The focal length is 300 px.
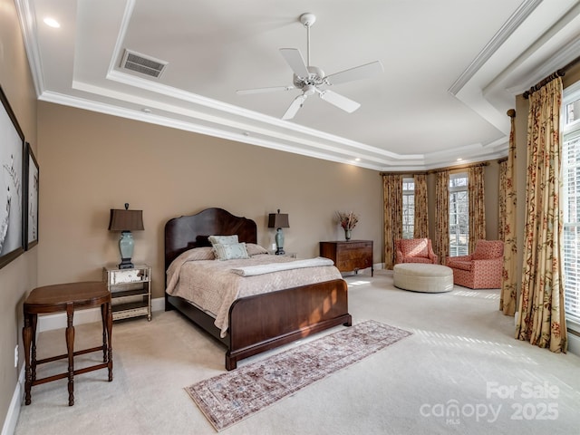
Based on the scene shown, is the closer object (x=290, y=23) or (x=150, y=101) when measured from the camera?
(x=290, y=23)

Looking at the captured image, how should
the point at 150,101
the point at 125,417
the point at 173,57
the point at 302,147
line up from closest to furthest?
the point at 125,417, the point at 173,57, the point at 150,101, the point at 302,147

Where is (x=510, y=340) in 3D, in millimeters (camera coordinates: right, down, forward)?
(2415, 1344, 3244)

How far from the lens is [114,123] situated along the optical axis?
13.4 feet

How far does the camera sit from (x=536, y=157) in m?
3.15

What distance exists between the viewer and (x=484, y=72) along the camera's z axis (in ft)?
11.0

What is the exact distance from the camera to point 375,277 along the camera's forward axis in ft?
22.6

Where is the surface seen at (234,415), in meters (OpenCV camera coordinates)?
(-0.38, 1.34, 2.01)

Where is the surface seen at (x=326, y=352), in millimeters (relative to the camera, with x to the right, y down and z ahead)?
(363, 1342, 2936)

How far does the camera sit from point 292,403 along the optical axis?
213cm

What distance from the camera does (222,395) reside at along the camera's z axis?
2.23 m

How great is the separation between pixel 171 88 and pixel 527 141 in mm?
4314

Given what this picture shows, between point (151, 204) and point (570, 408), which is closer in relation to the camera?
point (570, 408)

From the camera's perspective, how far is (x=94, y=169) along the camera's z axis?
3.91 metres

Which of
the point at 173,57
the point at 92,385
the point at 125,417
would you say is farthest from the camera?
the point at 173,57

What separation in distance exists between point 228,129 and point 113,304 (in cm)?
312

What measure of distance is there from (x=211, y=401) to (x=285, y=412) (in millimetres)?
559

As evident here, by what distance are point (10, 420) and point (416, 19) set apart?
4154 millimetres

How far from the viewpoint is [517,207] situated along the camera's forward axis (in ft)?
11.7

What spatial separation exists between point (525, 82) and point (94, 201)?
5.43m

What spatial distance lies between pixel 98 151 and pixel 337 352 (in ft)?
12.7

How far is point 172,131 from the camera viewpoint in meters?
4.57

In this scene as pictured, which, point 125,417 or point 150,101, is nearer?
point 125,417
